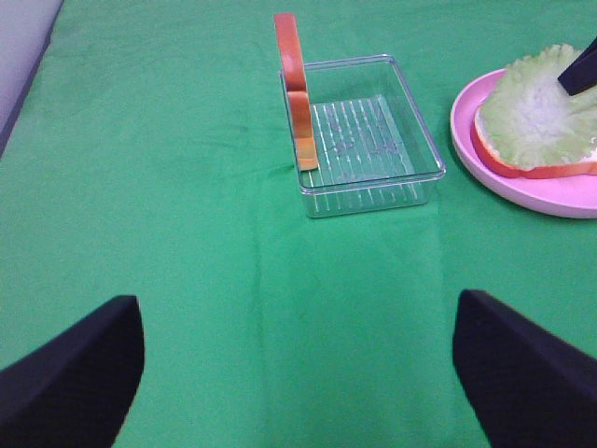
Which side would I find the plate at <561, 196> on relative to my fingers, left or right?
Right.
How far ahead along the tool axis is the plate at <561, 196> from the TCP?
31.0 centimeters.
